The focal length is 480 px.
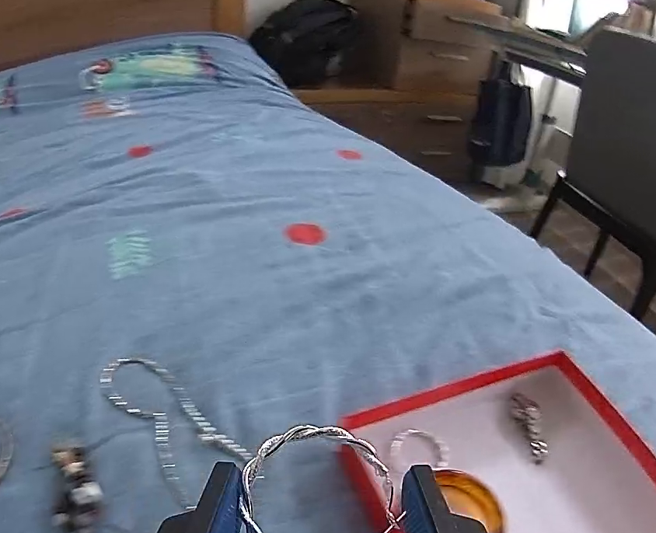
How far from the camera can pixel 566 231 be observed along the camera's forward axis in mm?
1840

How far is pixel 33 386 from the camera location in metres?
0.323

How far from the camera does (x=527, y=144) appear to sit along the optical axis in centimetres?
180.4

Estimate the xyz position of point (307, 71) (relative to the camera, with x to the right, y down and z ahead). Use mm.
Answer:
(-69, -695, 1600)

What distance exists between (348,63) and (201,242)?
1632mm

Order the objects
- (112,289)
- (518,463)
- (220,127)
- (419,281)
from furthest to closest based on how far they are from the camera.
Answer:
1. (220,127)
2. (419,281)
3. (112,289)
4. (518,463)

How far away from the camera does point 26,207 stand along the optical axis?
58.4cm

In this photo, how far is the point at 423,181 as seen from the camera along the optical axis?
768mm

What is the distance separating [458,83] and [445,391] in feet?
5.748

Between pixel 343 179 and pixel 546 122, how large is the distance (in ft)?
4.830

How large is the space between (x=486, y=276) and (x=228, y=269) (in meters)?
0.275

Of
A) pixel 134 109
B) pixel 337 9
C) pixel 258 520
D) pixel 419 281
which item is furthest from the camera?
pixel 337 9

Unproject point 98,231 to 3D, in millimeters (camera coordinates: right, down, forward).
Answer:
(-275, -50, 531)

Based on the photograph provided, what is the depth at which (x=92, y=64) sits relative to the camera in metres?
1.158

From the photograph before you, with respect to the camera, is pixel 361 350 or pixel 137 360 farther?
pixel 361 350

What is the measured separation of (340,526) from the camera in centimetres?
25.8

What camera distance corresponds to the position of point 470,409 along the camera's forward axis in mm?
351

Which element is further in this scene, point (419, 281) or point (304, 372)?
point (419, 281)

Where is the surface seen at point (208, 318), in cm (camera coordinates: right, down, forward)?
(-10.6, 4.5, 41.4)

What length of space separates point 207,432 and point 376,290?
22.9 cm

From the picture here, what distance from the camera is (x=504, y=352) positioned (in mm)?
408

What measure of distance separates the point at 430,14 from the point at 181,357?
160.2 cm

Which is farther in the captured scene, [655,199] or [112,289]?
[655,199]
